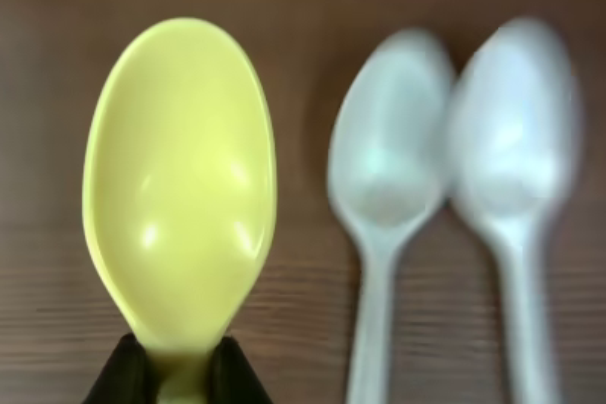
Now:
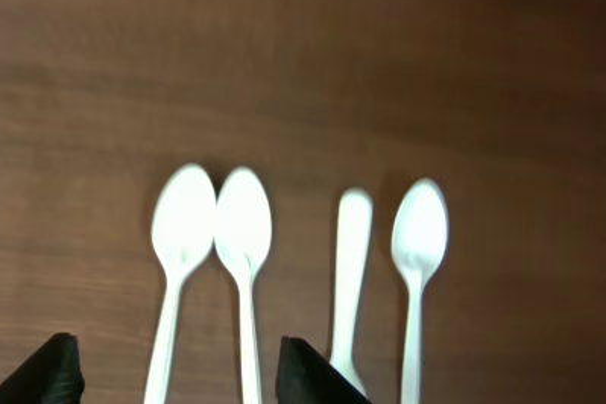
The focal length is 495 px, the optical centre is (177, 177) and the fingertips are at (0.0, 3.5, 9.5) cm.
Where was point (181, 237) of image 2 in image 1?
[384, 175]
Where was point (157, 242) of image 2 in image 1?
[340, 189]
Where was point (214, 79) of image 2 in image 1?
out of view
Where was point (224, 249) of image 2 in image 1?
[475, 185]
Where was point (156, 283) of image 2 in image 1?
[346, 259]
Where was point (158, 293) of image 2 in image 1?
[351, 277]
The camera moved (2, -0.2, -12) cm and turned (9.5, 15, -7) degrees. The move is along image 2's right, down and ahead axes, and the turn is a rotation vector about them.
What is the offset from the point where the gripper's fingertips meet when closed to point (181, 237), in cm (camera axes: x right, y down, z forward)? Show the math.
Same point in image 1: (384, 175)
Lens distortion: small
Without the rotation = (384, 175) rotated by (-9.5, -15, 7) degrees = (240, 272)
Parallax in x = 240 - 181 = 59 px
Pixels from centre = 240 - 177 = 63 px
Depth = (focal length × move right - pixels from centre × move ahead) / parallax = (495 × 2 - 63 × (-12)) / 59 = (990 - (-756)) / 59 = 1746 / 59 = 29.6 cm
Right of the camera = (x - centre x) × depth / focal length = (181 - 177) × 29.6 / 495 = 0.2 cm
Down from the camera = (y - centre y) × depth / focal length = (237 - 177) × 29.6 / 495 = 3.6 cm
Offset = (right, down, depth) - fingertips = (0.2, 3.6, 29.6) - (0.0, 3.5, 9.5) = (0.2, 0.1, 20.1) cm
Between the fingers? no
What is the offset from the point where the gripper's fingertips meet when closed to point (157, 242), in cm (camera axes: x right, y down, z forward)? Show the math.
Same point in image 1: (340, 189)
Lens distortion: small
Without the rotation = (340, 189) rotated by (-9.5, -15, 7) degrees = (199, 281)
Parallax in x = 199 - 157 = 42 px
Pixels from centre = 199 - 177 = 22 px
Depth = (focal length × move right - pixels from centre × move ahead) / parallax = (495 × 2 - 22 × (-12)) / 42 = (990 - (-264)) / 42 = 1254 / 42 = 29.9 cm
Right of the camera = (x - centre x) × depth / focal length = (157 - 177) × 29.9 / 495 = -1.2 cm
Down from the camera = (y - centre y) × depth / focal length = (242 - 177) × 29.9 / 495 = 3.9 cm
Offset = (right, down, depth) - fingertips = (-1.2, 3.9, 29.9) - (0.0, 3.5, 9.5) = (-1.2, 0.4, 20.4) cm
Between the fingers? no
